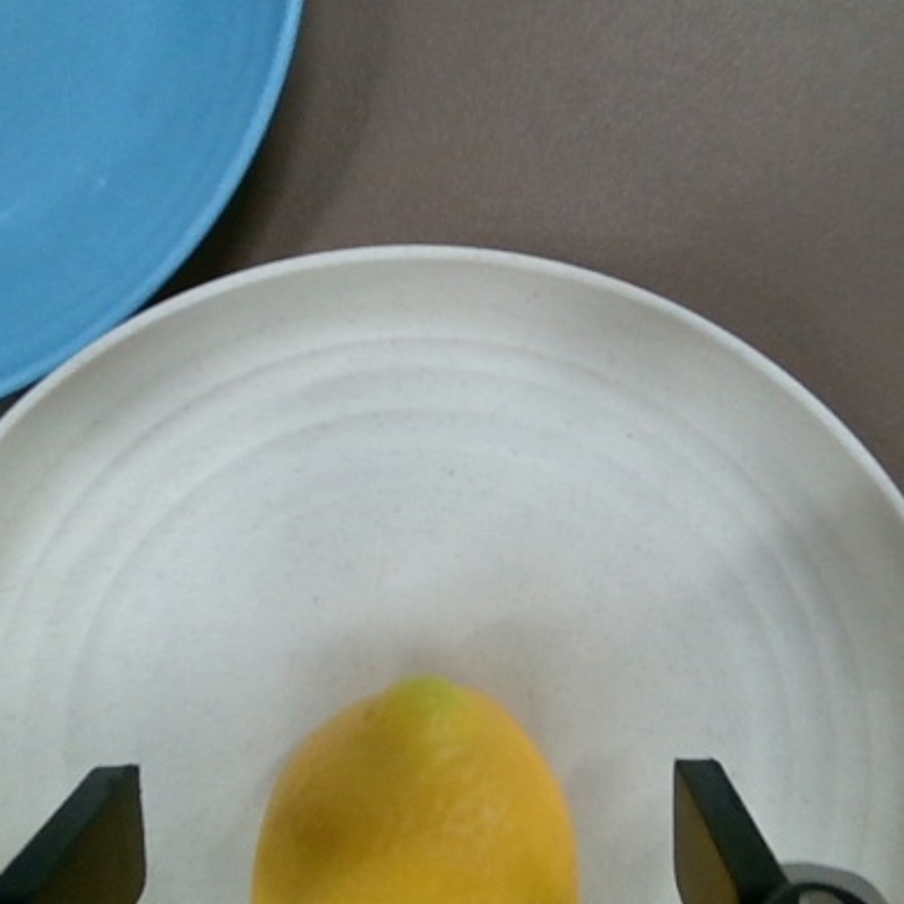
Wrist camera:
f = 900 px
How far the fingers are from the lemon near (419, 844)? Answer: 1.7 centimetres
